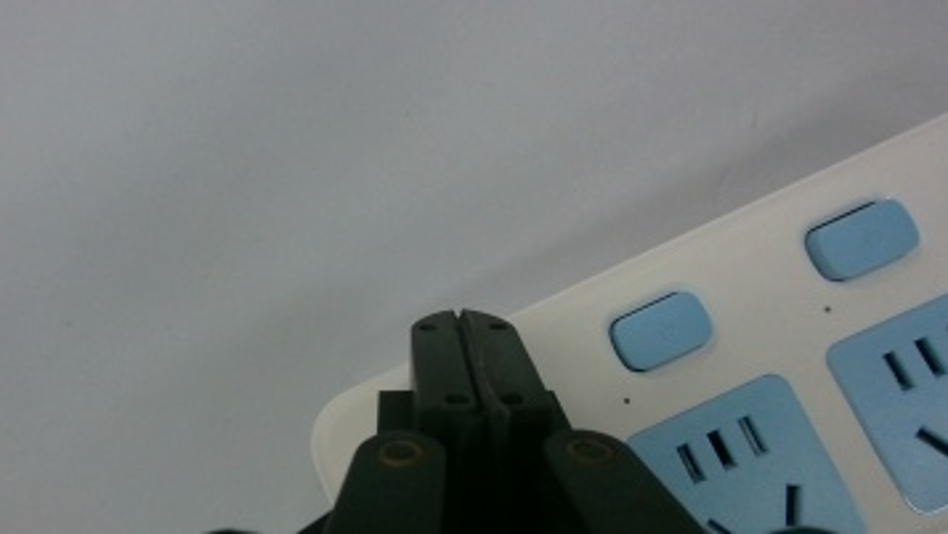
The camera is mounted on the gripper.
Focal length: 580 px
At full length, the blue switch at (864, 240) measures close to 20 millimeters.
